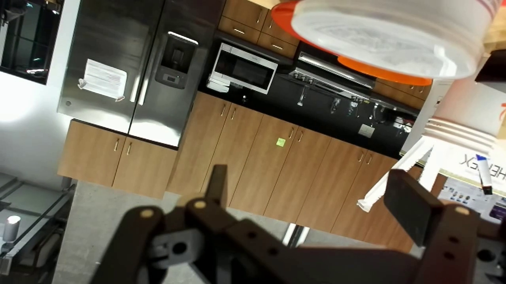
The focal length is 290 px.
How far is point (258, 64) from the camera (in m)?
3.07
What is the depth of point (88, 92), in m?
2.58
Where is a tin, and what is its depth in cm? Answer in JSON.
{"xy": [387, 35], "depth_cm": 11.3}
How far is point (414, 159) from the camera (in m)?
0.42
